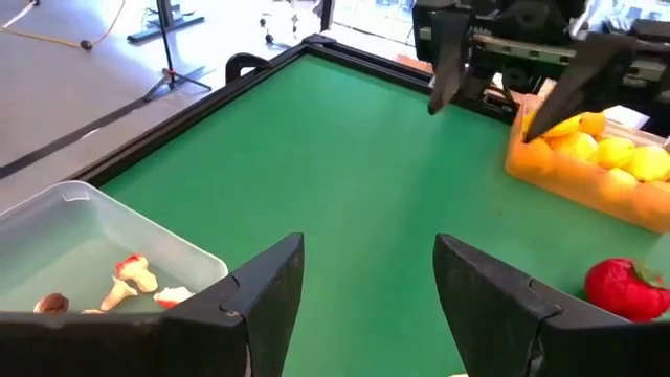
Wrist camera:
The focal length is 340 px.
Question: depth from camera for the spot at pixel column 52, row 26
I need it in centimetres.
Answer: Approximately 233 centimetres.

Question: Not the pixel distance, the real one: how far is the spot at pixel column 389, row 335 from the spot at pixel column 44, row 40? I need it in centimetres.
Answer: About 296 centimetres apart.

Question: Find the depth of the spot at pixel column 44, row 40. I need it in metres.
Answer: Maybe 2.21 metres.

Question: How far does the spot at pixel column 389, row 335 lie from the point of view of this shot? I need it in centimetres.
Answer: About 32 centimetres.

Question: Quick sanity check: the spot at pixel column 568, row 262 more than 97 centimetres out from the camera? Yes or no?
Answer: No.

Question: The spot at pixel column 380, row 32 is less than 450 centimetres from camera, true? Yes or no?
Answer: Yes.

